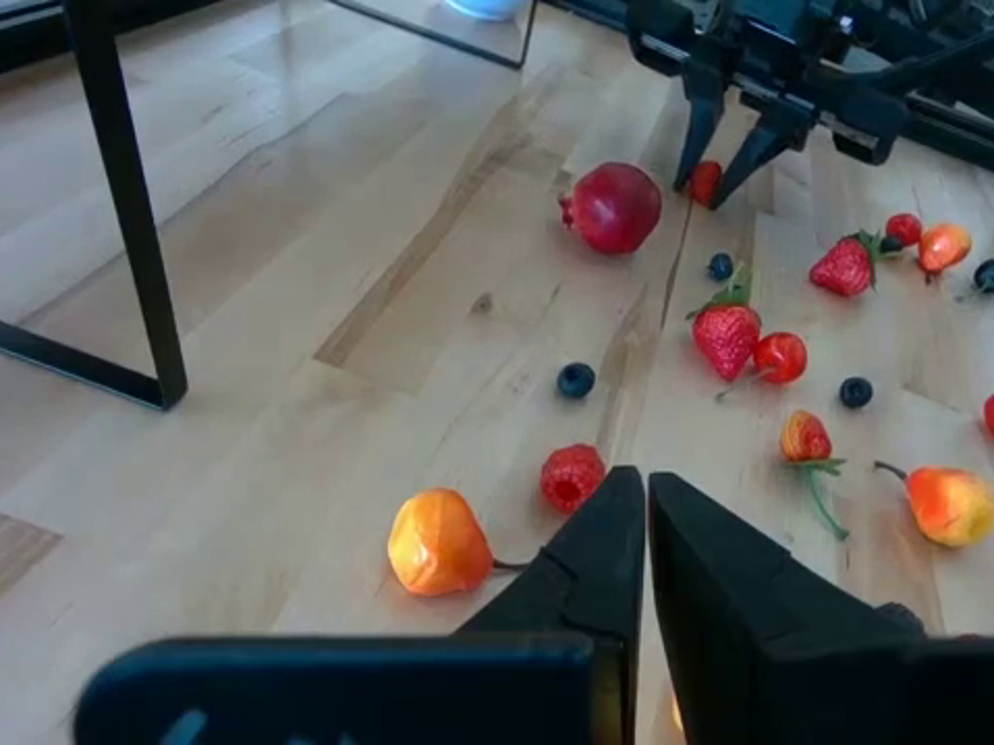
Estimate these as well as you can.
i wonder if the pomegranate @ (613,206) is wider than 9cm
no
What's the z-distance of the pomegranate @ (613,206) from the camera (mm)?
360mm
